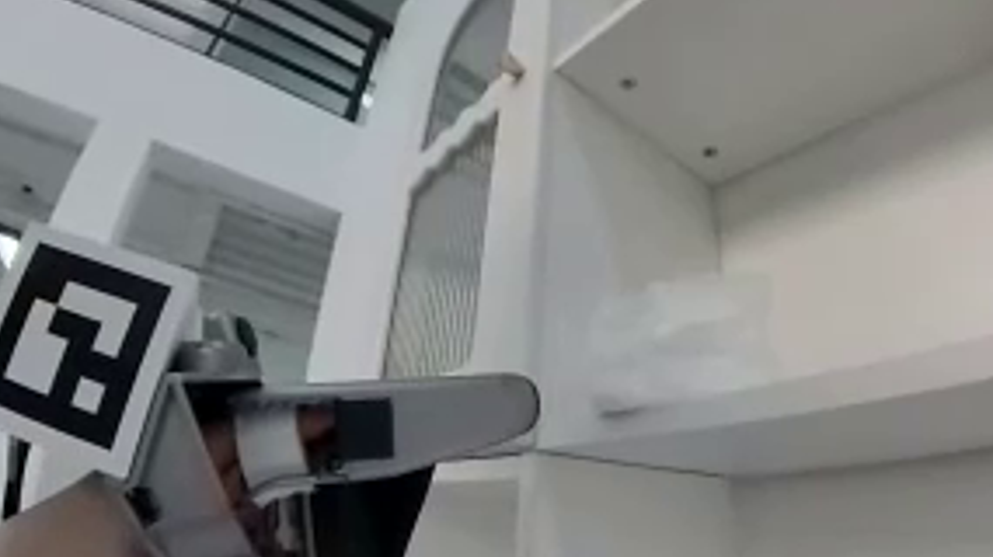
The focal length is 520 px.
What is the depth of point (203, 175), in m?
1.79
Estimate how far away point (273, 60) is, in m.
2.24
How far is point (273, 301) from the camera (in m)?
3.10
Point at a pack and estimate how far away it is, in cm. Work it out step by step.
Pixel: (681, 332)
Endpoints: (594, 359), (765, 324)
Size in pixels = √((765 − 594)² + (359 − 324)²) = 175 px
Physical size ≈ 8.6 cm
Distance from the camera = focal length × physical size / size in pixels = 520 × 8.6 / 175 = 25.6 cm
